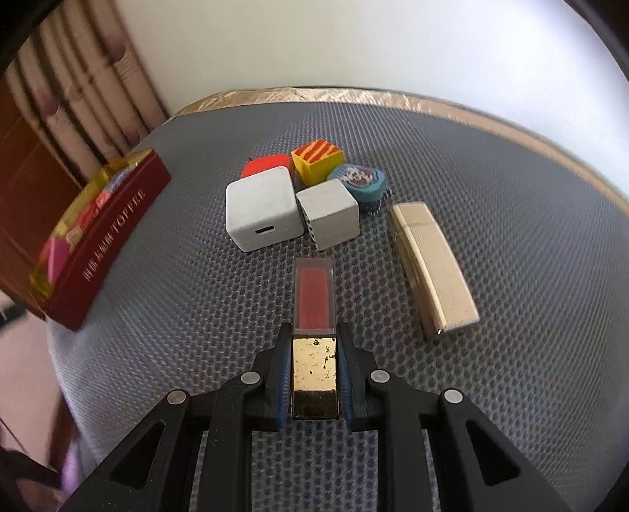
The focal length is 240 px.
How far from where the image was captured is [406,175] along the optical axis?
187 mm

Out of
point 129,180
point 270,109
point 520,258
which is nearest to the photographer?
point 520,258

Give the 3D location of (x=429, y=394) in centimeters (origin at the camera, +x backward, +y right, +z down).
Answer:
(-6.5, 3.8, 4.5)

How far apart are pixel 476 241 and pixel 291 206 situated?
0.399 ft

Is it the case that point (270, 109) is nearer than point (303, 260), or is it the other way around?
point (303, 260)

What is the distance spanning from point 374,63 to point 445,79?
12.0cm

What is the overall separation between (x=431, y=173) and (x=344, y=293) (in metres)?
0.132

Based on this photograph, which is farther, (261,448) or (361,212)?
(361,212)

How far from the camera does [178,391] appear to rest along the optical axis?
6.1 cm

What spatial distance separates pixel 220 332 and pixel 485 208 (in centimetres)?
20.3

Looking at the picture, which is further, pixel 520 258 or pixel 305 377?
pixel 520 258

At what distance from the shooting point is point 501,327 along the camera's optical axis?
10.1 centimetres

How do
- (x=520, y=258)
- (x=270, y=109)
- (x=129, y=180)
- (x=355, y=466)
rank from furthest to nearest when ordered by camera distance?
(x=270, y=109) → (x=129, y=180) → (x=520, y=258) → (x=355, y=466)

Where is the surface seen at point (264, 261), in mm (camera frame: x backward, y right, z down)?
(-158, -32, 4)

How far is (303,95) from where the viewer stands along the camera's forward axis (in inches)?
13.68

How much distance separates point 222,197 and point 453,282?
7.88 inches

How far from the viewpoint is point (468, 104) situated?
0.278 meters

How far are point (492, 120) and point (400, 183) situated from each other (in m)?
0.224

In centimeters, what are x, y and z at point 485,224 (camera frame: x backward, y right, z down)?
(-14.3, 12.1, -2.4)

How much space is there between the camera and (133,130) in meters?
0.615

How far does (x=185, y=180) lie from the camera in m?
0.258

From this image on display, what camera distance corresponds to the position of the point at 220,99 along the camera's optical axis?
44.3 cm

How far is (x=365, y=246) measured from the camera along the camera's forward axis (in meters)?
0.151
